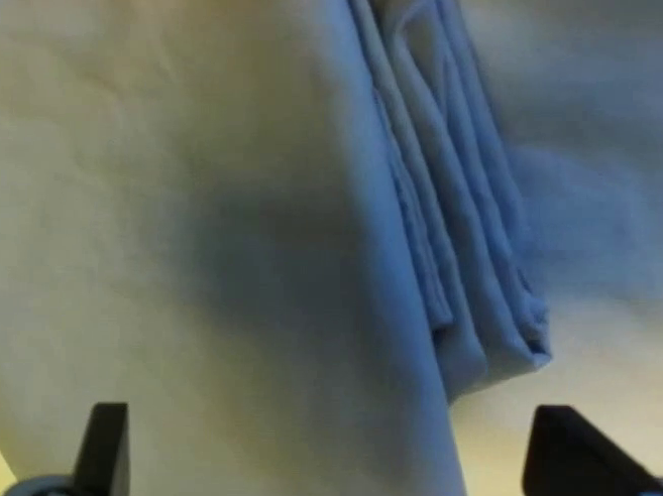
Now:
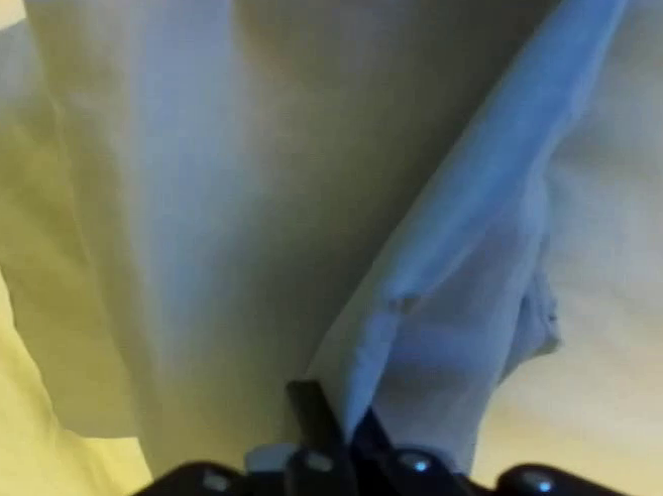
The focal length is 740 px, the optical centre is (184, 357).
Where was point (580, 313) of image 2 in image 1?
[576, 315]
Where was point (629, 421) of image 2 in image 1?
[645, 435]
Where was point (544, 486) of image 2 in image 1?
on the gripper
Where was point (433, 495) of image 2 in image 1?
on the gripper
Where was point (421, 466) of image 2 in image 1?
on the gripper
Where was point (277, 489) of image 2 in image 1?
on the gripper
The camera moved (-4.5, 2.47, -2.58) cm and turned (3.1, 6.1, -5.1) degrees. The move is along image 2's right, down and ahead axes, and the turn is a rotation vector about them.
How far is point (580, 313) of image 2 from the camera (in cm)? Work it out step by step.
Same point in image 1: (576, 315)
Lens distortion: small
Without the rotation = (576, 315) rotated by (-3.1, -6.1, 5.1) degrees = (480, 386)
Disparity in x = 480 − 580 = -100 px
Pixels from centre = 480 − 184 = 296 px
Depth = (focal length × move right − pixels from centre × move ahead) ÷ disparity = (740 × (-4.5) − 296 × (-2.58)) ÷ (-100) = (-3330 − (-763.68)) ÷ (-100) = -2566.32 ÷ (-100) = 25.7 cm
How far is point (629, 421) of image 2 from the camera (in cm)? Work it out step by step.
Same point in image 1: (645, 435)
Lens distortion: small
Without the rotation = (645, 435) rotated by (-3.1, -6.1, 5.1) degrees = (536, 506)
Disparity in x = 536 − 629 = -93 px
Pixels from centre = 536 − 184 = 352 px
Depth = (focal length × move right − pixels from centre × move ahead) ÷ disparity = (740 × (-4.5) − 352 × (-2.58)) ÷ (-93) = (-3330 − (-908.16)) ÷ (-93) = -2421.84 ÷ (-93) = 26.0 cm
